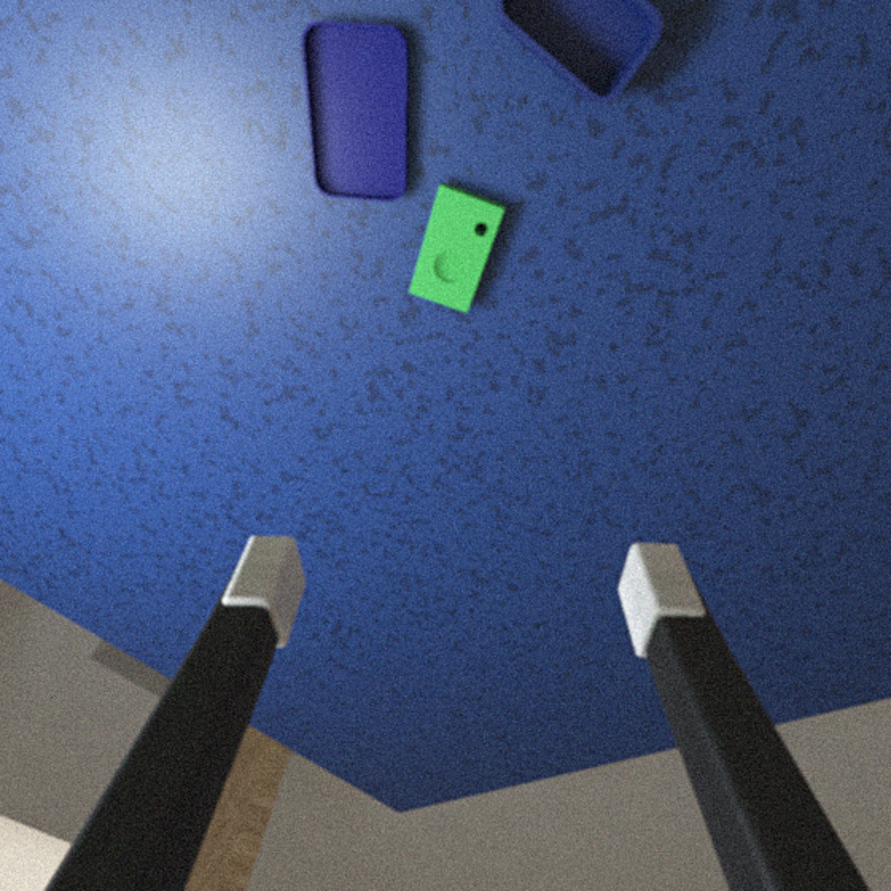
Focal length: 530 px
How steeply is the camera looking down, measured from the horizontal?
about 54°
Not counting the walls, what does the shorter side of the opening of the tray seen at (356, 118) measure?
about 5.6 cm
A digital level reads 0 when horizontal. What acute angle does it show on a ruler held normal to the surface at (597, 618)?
about 90°
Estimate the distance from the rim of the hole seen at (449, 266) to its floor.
about 0.3 cm
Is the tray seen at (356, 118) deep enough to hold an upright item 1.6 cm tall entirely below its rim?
no
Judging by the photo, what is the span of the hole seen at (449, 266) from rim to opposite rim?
about 2.1 cm
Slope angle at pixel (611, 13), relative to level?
about 0°
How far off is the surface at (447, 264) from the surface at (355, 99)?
about 10.8 cm
